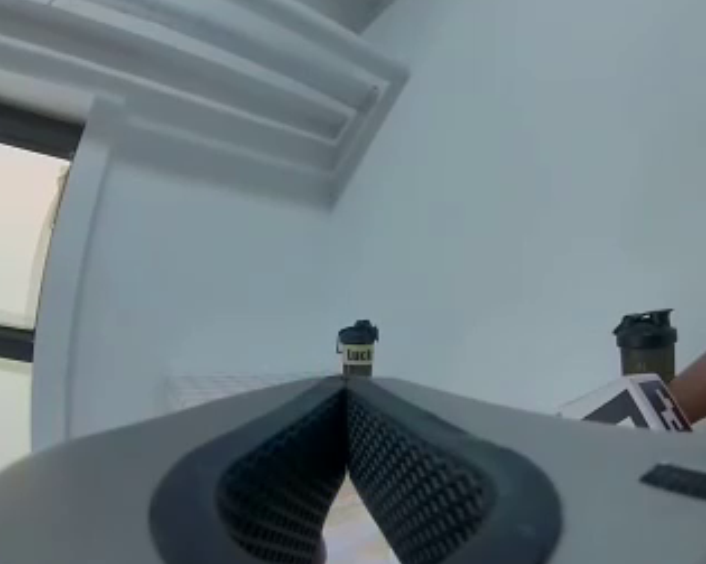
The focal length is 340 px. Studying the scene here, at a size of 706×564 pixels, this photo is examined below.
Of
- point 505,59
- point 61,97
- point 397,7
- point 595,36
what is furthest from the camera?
point 397,7

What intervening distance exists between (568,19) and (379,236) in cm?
94.2

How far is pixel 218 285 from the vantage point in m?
1.229

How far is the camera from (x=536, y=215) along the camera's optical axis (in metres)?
0.770

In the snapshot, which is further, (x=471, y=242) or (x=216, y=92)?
(x=216, y=92)

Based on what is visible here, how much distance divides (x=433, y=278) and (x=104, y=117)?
127.0 centimetres

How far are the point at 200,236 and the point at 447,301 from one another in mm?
892

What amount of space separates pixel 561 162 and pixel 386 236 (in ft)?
2.143

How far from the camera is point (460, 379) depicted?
94.6 centimetres

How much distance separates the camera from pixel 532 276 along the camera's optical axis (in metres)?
0.782

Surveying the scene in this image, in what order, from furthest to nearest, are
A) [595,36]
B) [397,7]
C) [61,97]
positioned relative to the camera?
[397,7], [61,97], [595,36]

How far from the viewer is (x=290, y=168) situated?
142.1cm

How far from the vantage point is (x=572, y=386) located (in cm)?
69.7

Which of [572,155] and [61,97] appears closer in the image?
[572,155]

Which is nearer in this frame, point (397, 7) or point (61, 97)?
point (61, 97)

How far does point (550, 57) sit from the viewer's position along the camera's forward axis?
698 millimetres

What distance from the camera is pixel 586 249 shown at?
673mm

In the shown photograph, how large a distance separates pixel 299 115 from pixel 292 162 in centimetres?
24.2

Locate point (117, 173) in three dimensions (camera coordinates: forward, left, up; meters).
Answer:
(1.005, 0.831, 0.343)

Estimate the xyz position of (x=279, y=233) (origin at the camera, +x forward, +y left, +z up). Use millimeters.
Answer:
(1383, 309, 194)

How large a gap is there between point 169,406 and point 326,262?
2.750 ft

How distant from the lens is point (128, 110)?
1006mm

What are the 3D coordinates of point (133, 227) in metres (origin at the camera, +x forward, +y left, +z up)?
(1.048, 0.762, 0.160)
